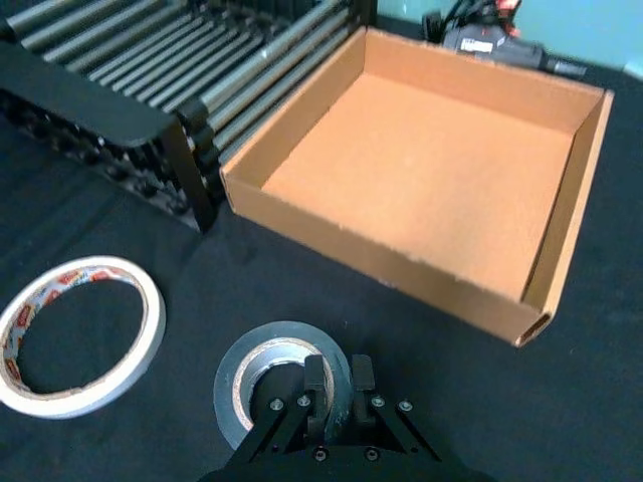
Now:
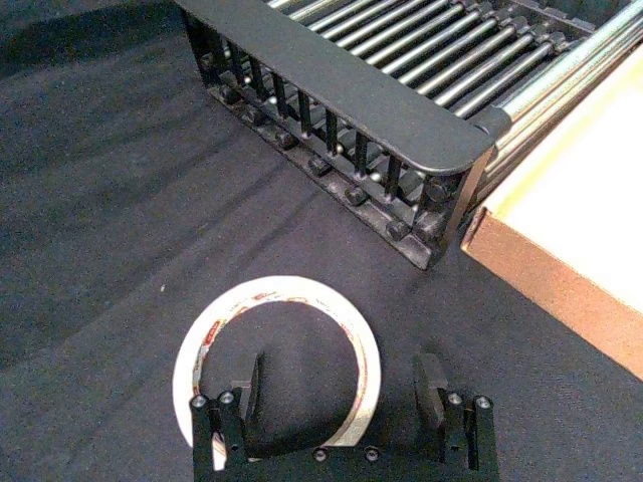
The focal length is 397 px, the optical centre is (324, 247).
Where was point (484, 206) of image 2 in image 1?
[222, 171]
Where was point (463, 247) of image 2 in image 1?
[233, 209]
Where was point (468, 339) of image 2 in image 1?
[234, 273]
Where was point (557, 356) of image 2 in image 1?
[298, 269]
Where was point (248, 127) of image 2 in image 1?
[58, 154]
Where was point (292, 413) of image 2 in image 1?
[97, 357]
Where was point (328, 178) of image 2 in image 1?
[126, 181]
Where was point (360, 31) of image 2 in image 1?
[152, 61]
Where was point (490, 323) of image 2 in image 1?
[251, 258]
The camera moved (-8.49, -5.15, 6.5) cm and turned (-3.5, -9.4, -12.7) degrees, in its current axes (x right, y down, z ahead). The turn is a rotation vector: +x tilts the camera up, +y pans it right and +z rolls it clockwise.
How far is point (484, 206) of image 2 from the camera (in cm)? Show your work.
Match in image 1: (222, 171)
Lens distortion: small
Corrected for the turn = (222, 171) rotated by (3.5, 9.4, 12.7) degrees = (309, 135)
Disparity in x = 309 - 484 = -175 px
Pixels from centre = 309 - 324 = -15 px
Depth = (focal length * move right - pixels from centre * move ahead) / disparity = (397 * (-8.49) - (-15) * 6.5) / (-175) = (-3370.53 - (-97.5)) / (-175) = -3273.03 / (-175) = 18.7 cm
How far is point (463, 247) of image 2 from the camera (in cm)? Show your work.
Match in image 1: (233, 209)
Lens distortion: small
Corrected for the turn = (233, 209) rotated by (3.5, 9.4, 12.7) degrees = (312, 174)
Disparity in x = 312 - 463 = -151 px
Pixels from centre = 312 - 324 = -12 px
Depth = (focal length * move right - pixels from centre * move ahead) / disparity = (397 * (-8.49) - (-12) * 6.5) / (-151) = (-3370.53 - (-78)) / (-151) = -3292.53 / (-151) = 21.8 cm
